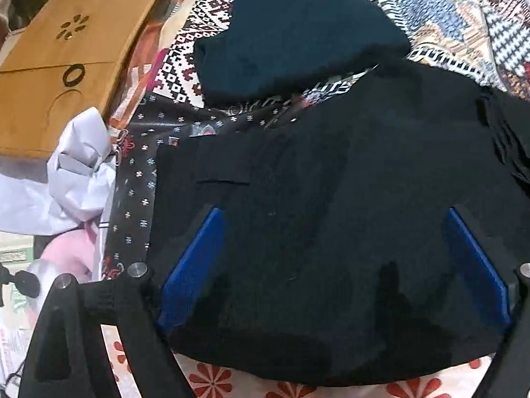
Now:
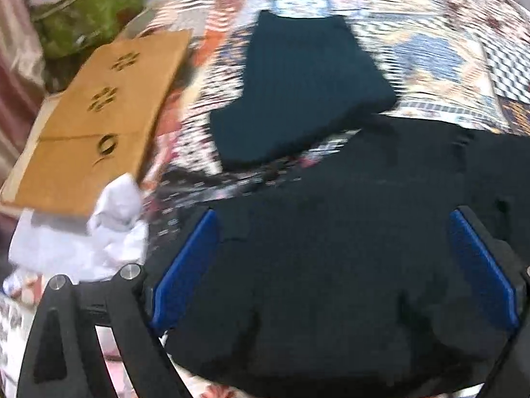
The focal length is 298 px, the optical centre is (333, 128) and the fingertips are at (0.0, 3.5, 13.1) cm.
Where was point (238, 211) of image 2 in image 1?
[232, 154]
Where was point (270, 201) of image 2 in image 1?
[273, 140]
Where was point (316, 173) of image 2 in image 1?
[323, 114]
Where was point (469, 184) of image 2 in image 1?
[490, 138]
